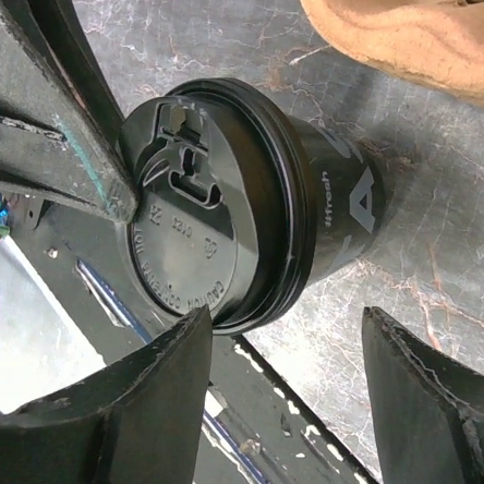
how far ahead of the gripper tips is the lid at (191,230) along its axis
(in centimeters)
Something like 2.3 centimeters.
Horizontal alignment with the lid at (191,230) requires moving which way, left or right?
The lid at (191,230)? left.
